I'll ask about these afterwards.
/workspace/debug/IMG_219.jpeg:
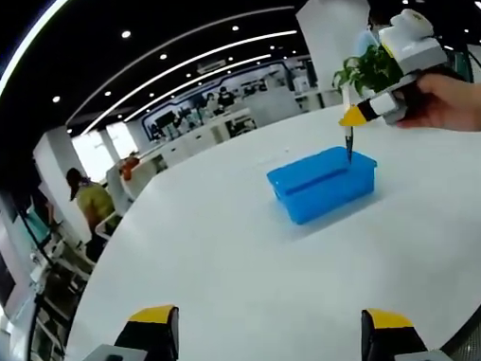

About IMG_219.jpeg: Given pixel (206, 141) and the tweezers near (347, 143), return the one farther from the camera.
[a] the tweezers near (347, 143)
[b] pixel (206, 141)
b
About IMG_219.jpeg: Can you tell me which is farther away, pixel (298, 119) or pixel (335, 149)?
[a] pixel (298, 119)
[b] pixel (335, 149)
a
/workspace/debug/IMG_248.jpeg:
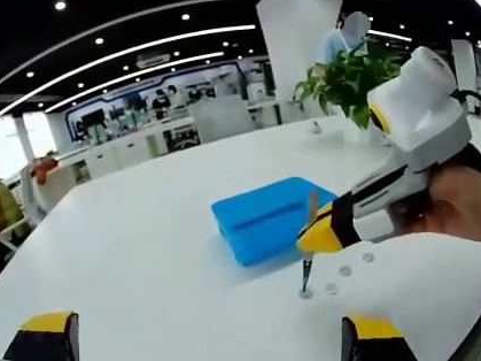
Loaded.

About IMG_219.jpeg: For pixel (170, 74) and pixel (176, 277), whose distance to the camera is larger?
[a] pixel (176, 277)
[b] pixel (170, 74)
b
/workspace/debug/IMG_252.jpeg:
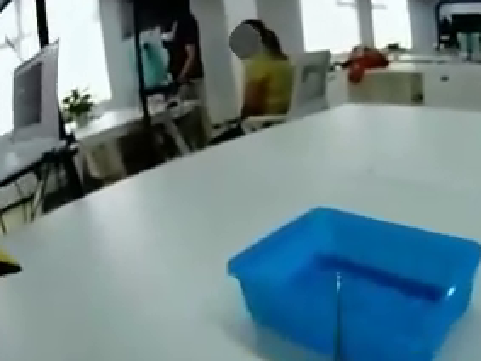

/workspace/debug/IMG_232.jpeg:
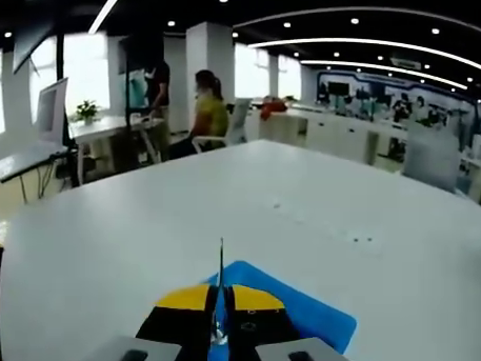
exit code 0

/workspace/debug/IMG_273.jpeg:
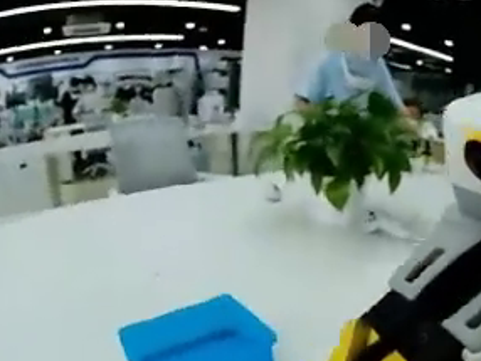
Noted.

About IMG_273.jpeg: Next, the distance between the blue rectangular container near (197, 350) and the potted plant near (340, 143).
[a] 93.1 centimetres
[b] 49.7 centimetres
b
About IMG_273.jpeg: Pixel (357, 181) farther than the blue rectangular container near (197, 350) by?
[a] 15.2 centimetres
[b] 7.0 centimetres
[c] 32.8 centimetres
c
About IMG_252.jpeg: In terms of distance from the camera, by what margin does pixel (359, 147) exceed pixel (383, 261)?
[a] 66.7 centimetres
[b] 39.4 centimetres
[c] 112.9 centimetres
b
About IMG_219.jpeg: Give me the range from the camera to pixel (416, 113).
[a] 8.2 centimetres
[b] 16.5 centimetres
b
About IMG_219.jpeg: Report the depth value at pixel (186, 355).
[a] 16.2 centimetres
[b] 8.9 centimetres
a
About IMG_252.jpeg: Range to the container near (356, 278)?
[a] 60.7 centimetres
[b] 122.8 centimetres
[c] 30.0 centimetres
c
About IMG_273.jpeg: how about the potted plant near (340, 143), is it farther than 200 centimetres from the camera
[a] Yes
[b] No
b
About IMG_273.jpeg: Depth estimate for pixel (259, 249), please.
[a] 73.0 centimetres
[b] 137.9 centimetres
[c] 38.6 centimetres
a
